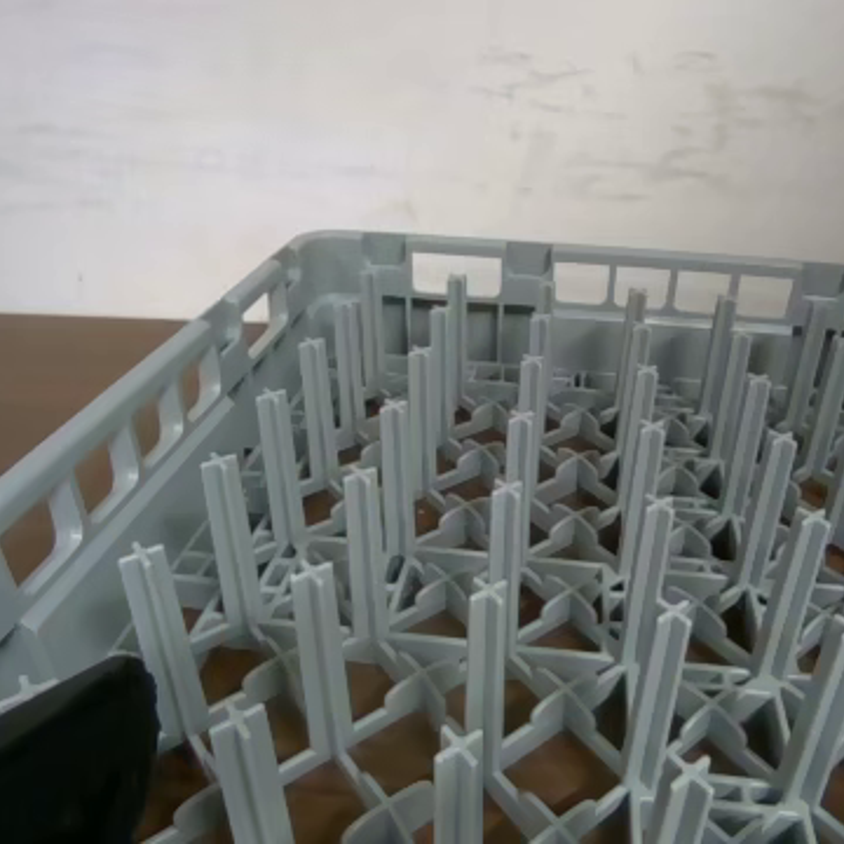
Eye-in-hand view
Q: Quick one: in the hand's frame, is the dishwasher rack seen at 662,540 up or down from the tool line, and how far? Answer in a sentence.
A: Move 7.6 cm down.
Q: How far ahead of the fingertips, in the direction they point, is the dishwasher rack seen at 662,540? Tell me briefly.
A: About 15.1 cm, forward only.
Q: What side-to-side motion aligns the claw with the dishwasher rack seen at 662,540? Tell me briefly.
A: Roughly 5.0 cm right.
